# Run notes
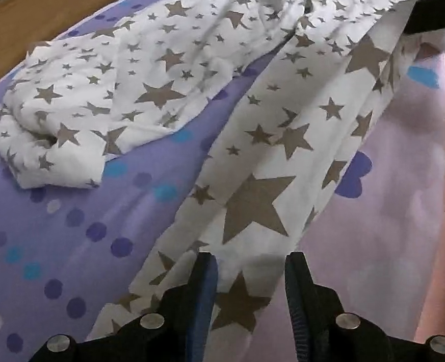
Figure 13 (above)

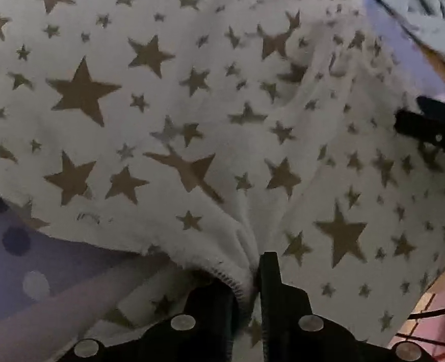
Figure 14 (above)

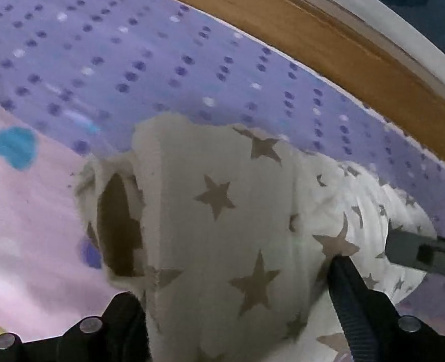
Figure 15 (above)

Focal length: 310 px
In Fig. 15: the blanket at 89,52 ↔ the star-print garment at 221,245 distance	28.6 cm
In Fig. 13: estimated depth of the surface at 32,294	14.9 cm
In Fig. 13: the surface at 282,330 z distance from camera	12.8 cm
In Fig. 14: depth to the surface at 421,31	34.7 cm
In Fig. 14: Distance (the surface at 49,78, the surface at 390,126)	23.0 cm
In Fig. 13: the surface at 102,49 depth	26.8 cm
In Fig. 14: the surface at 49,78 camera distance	13.4 cm
